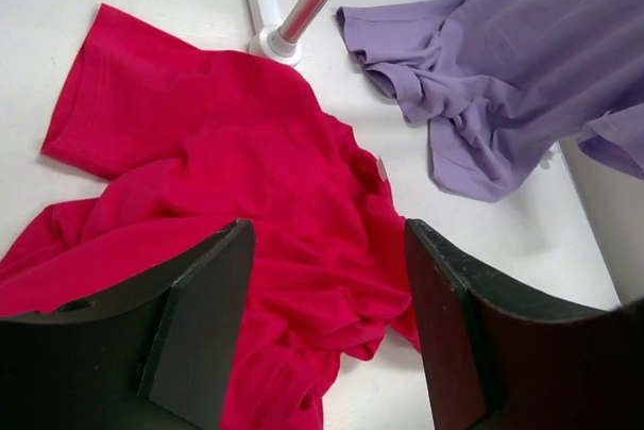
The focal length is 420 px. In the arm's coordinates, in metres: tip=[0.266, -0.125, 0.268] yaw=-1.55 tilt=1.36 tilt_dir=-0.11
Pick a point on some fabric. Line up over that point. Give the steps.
Fabric: pixel (206, 139)
Going straight down, the gripper lands at: (181, 311)
Error right in the picture ≈ -0.006 m, after correcting for the viewing angle (in raw pixels, the point is right of the landing spot)
Error up in the picture ≈ 0.151 m
Picture right, in the arm's axes = (cos(yaw), sin(yaw)) = (cos(-1.55), sin(-1.55)) = (0.021, -1.000)
Picture up, in the arm's axes = (-sin(yaw), cos(yaw)) = (1.000, 0.021)
Move = error right × picture right + error up × picture up = -0.006 × (0.021, -1.000) + 0.151 × (1.000, 0.021) = (0.151, 0.009) m
New position = tip + move = (0.266, -0.125) + (0.151, 0.009) = (0.417, -0.116) m
Length of the move = √(0.151² + 0.009²) = 0.151 m
Already lined up (within 0.02 m)? 0.151 ≥ 0.02, so no
